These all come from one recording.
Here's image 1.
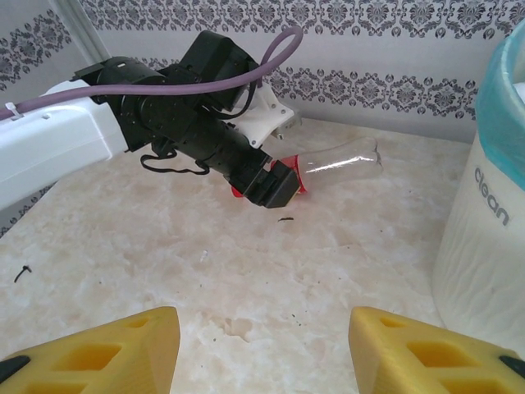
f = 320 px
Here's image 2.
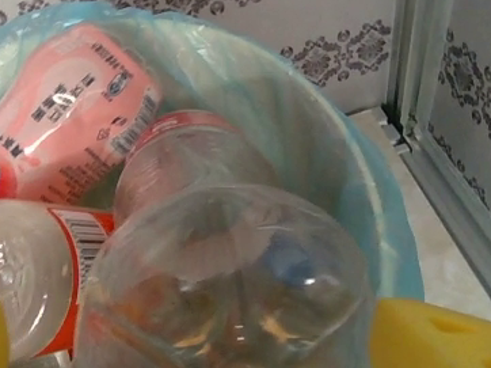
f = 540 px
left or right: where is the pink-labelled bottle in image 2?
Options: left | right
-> left
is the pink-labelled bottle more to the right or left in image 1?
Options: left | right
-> right
